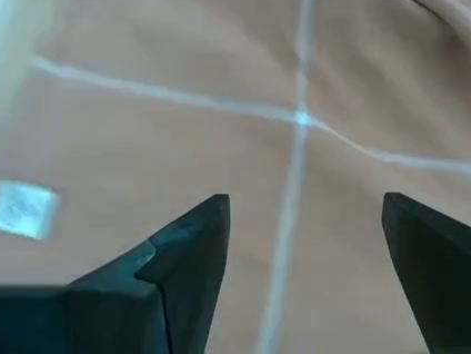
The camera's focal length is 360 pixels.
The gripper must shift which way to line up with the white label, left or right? left
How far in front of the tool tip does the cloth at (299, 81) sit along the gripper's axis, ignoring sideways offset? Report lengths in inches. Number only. 5.6
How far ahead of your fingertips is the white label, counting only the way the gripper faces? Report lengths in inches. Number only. 3.0
